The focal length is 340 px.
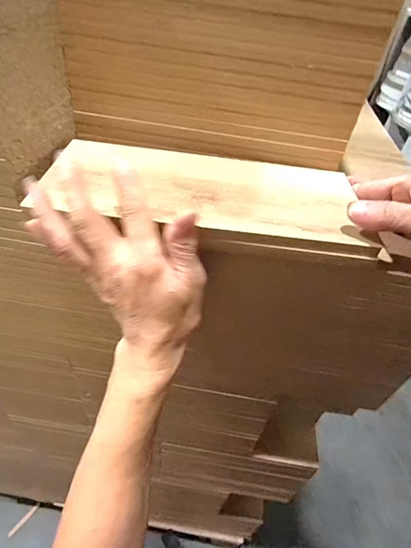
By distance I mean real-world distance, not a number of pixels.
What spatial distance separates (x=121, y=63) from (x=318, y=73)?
19.2 cm

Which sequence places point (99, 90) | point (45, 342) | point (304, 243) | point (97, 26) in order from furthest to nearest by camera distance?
point (45, 342) > point (99, 90) > point (97, 26) > point (304, 243)

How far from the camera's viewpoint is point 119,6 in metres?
0.302

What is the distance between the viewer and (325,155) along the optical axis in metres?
0.368

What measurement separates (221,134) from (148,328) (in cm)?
23.3

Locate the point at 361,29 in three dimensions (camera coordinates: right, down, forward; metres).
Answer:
(0.134, -0.209, 0.288)

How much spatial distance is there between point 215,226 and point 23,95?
0.198 meters

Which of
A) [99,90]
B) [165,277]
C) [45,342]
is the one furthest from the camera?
[45,342]

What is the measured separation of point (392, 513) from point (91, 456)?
170.0 centimetres

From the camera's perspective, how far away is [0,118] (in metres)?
0.264

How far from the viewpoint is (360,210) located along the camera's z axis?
276 millimetres

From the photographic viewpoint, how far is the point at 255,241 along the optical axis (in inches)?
11.38

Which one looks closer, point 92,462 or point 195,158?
point 92,462

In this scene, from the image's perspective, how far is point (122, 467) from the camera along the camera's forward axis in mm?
279

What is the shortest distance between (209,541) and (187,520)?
0.430ft

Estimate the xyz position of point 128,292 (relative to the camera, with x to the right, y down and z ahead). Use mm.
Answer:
(-59, 14, 259)

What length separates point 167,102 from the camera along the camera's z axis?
35.9 centimetres

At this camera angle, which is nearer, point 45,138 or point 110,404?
point 110,404

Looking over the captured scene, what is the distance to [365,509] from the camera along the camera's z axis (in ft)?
4.749

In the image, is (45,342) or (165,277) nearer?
(165,277)

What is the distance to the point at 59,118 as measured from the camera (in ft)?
1.143

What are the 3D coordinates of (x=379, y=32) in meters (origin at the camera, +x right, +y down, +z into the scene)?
(0.148, -0.206, 0.287)

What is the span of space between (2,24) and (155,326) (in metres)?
0.252
